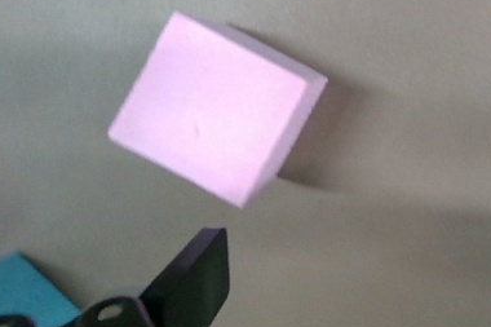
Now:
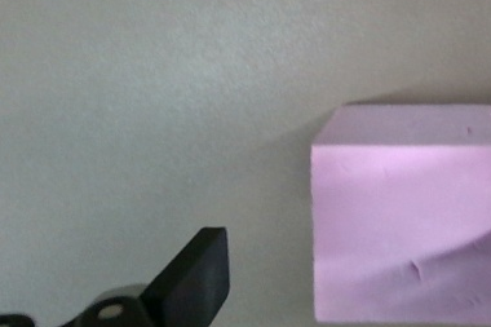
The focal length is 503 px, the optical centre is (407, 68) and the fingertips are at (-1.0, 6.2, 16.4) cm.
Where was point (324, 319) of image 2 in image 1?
[113, 137]
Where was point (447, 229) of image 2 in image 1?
[233, 114]
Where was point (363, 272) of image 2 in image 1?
[160, 116]
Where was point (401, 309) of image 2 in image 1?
[171, 155]
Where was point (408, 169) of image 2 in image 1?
[231, 61]
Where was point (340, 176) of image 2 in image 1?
[183, 42]
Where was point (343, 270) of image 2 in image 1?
[147, 108]
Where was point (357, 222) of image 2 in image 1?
[176, 79]
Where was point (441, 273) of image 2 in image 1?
[212, 143]
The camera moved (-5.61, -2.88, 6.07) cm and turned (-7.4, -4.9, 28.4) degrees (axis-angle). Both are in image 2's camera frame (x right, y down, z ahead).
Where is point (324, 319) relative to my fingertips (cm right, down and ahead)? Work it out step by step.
Match in image 1: (113, 137)
Lens distortion: small
Without the rotation = (113, 137) rotated by (7.4, 4.9, -28.4) degrees = (221, 185)
Shift in y = 185 − 319 = -134 px
Pixels from centre = 185 − 68 = 117 px
Depth = (focal length × move down − pixels from centre × move ahead) ÷ shift = (503 × (-2.88) − 117 × 6.07) ÷ (-134) = (-1448.64 − 710.19) ÷ (-134) = -2158.83 ÷ (-134) = 16.1 cm
Right of the camera = (x − centre x) × depth ÷ focal length = (324 − 407) × 16.1 ÷ 503 = -2.7 cm
Down from the camera = (y − centre y) × depth ÷ focal length = (319 − 68) × 16.1 ÷ 503 = 8.0 cm
From the fingertips = (right, down, depth) − fingertips = (-2.7, 8.0, 16.1) − (-1.0, 6.2, 16.4) = (-1.7, 1.8, -0.3) cm
Would the fingertips close on that exact spot? no
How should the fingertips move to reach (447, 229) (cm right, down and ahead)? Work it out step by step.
Match in image 1: (233, 114)
Lens distortion: small
Without the rotation = (233, 114) rotated by (7.4, 4.9, -28.4) degrees = (306, 115)
Shift in x = 306 − 447 = -141 px
Pixels from centre = 306 − 407 = -101 px
Depth = (focal length × move right − pixels from centre × move ahead) ÷ shift = (503 × (-5.61) − (-101) × 6.07) ÷ (-141) = (-2821.83 − (-613.07)) ÷ (-141) = -2208.76 ÷ (-141) = 15.7 cm
Right of the camera = (x − centre x) × depth ÷ focal length = (447 − 407) × 15.7 ÷ 503 = 1.2 cm
Down from the camera = (y − centre y) × depth ÷ focal length = (229 − 68) × 15.7 ÷ 503 = 5.0 cm
From the fingertips = (right, down, depth) − fingertips = (1.2, 5.0, 15.7) − (-1.0, 6.2, 16.4) = (2.2, -1.2, -0.7) cm
Would the fingertips close on that exact spot? maybe
